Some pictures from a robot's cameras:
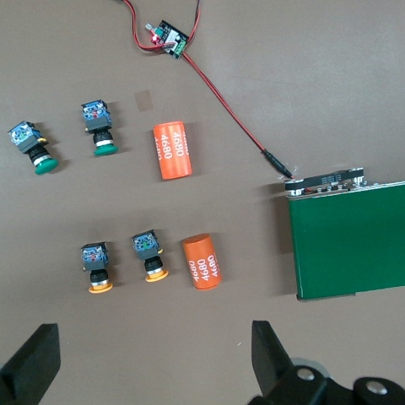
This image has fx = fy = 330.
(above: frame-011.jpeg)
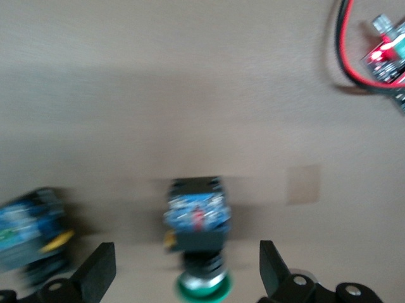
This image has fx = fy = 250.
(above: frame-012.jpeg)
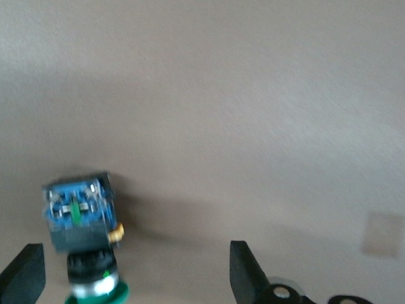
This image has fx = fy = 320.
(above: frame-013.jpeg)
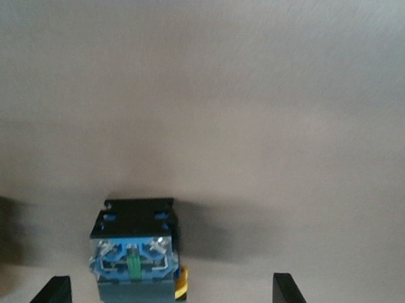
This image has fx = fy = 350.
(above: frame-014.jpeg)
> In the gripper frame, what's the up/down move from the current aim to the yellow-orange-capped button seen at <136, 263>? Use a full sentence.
In the wrist camera image, the vertical offset of the yellow-orange-capped button seen at <136, 263> from the gripper's pointing line is 18 mm up.
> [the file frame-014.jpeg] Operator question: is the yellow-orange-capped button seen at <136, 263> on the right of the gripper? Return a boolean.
False
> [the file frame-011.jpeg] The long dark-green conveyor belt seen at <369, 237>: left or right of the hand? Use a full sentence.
Measured against the claw, the long dark-green conveyor belt seen at <369, 237> lies right.
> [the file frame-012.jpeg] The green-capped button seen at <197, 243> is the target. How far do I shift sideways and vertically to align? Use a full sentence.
The planar move that aligns the end effector with the green-capped button seen at <197, 243> is 6 mm right and 8 mm up.
